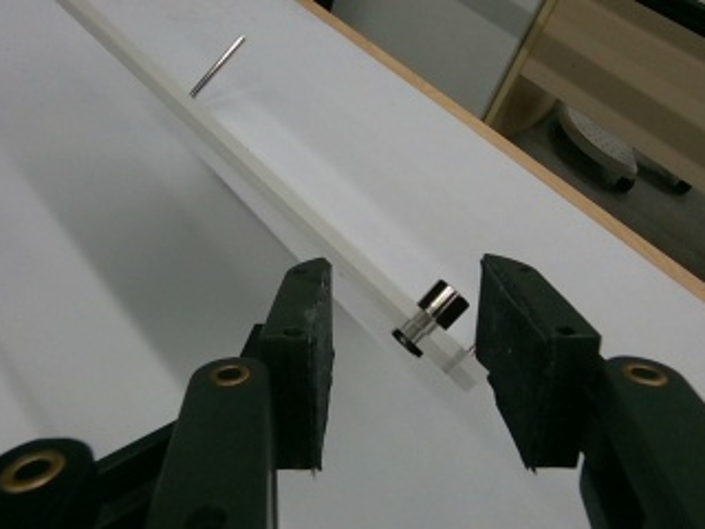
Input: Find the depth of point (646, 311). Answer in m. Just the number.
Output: 0.382
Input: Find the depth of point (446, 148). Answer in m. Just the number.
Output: 0.468
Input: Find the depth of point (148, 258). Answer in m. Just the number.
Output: 0.292
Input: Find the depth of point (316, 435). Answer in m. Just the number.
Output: 0.078
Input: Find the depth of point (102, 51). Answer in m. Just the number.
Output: 0.424
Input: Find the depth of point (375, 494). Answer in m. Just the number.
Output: 0.232
